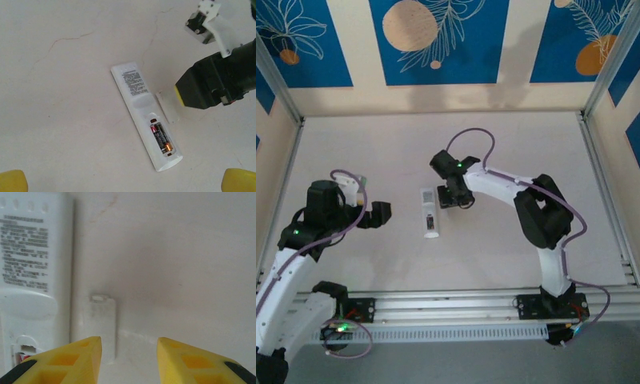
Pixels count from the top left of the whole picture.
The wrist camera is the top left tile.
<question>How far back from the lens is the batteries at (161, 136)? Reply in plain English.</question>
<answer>Looks like 30.0 centimeters.</answer>
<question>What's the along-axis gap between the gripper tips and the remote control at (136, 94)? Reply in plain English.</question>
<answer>The remote control at (136, 94): 22.1 centimeters.</answer>
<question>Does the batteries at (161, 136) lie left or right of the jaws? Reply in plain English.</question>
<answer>For the batteries at (161, 136), it's right.</answer>
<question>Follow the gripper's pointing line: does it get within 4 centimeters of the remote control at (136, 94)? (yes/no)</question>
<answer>No</answer>
